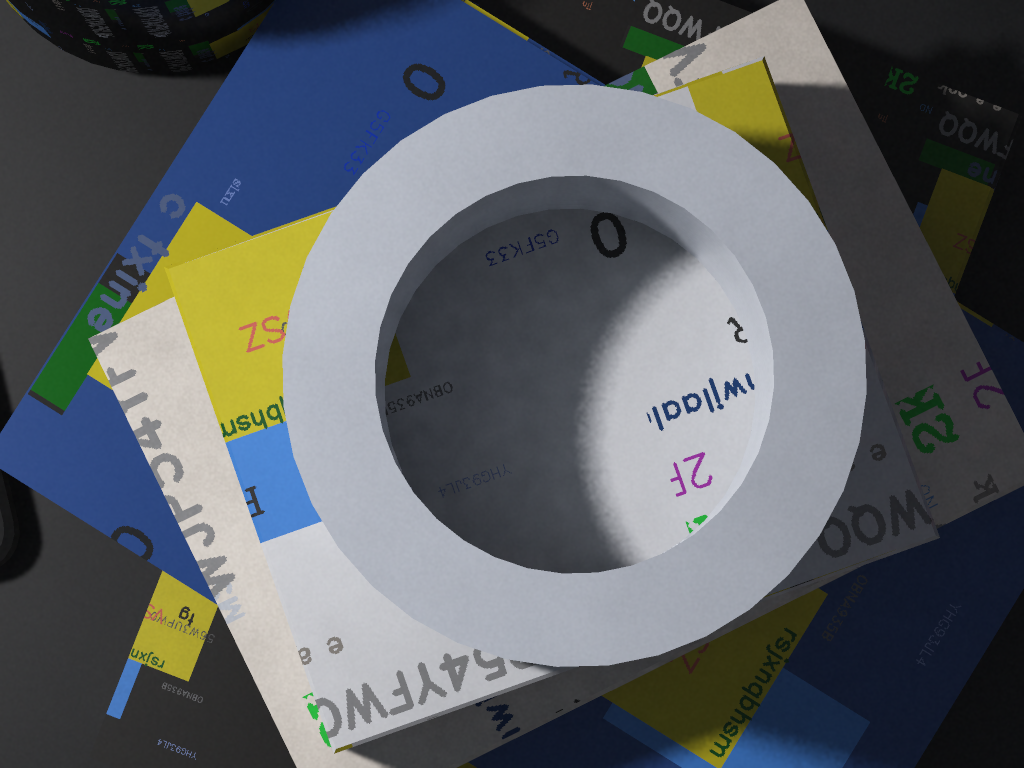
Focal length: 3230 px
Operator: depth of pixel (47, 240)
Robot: Estimated at 0.759 m.
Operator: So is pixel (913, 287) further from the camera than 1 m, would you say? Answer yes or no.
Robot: No
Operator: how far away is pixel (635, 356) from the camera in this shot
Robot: Looks like 0.662 m.
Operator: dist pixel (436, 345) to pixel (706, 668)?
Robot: approx 0.100 m
